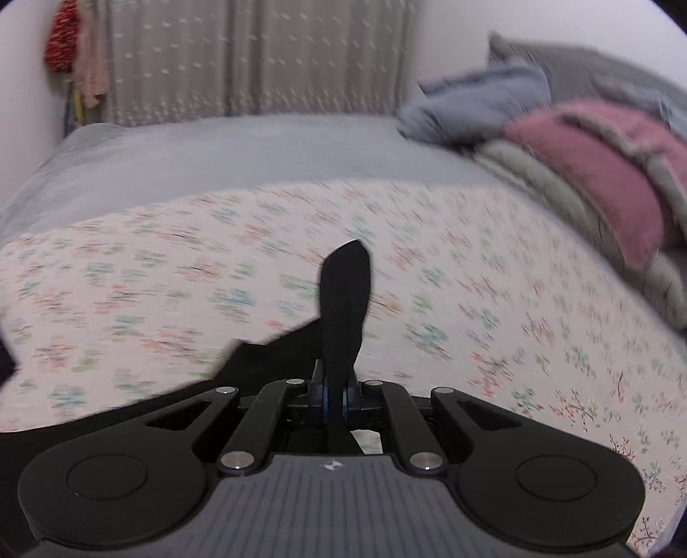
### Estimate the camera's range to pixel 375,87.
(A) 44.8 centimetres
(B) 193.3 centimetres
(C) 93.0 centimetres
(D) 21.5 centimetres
B

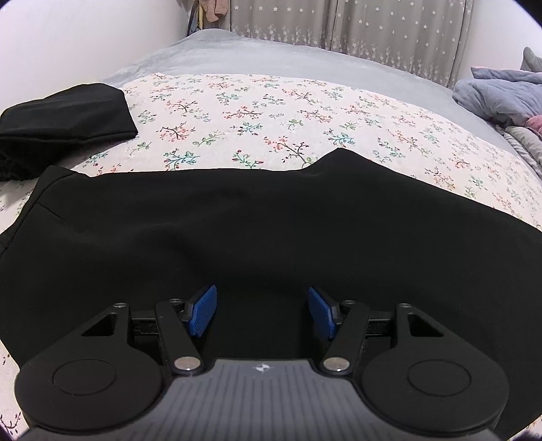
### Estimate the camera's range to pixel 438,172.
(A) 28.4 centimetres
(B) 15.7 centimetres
A

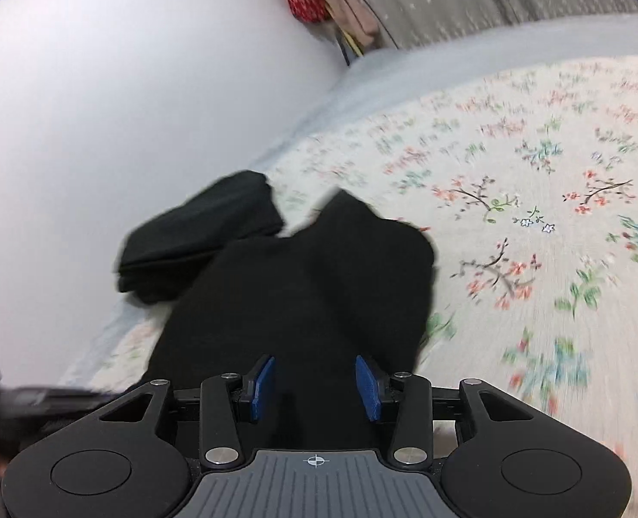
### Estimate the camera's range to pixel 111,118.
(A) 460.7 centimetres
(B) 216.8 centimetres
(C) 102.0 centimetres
C

